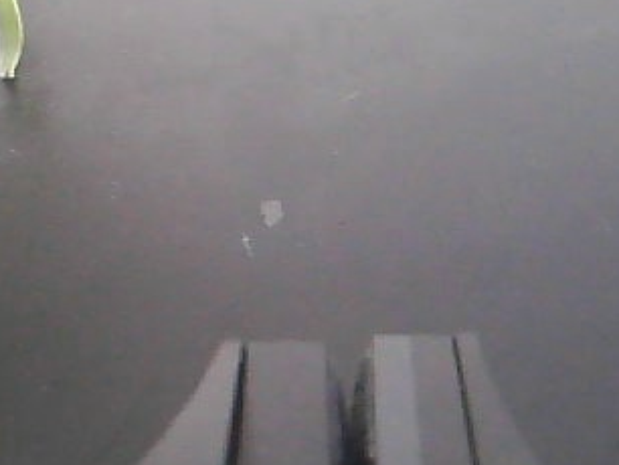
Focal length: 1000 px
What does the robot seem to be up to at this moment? The gripper is over a mostly bare dark surface and isn't visibly holding anything, so no clear task can be seen.
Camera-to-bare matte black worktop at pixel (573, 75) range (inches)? 15.4
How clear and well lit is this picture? The picture is rather soft and grainy, with dull, muted lighting.
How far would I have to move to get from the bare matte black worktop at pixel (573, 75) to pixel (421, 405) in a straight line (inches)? 12.4
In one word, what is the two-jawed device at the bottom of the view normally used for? Gripping
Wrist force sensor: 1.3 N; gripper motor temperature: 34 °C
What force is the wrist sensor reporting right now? The wrist force sensor is reporting 1.3 N.
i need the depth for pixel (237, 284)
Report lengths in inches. 13.1
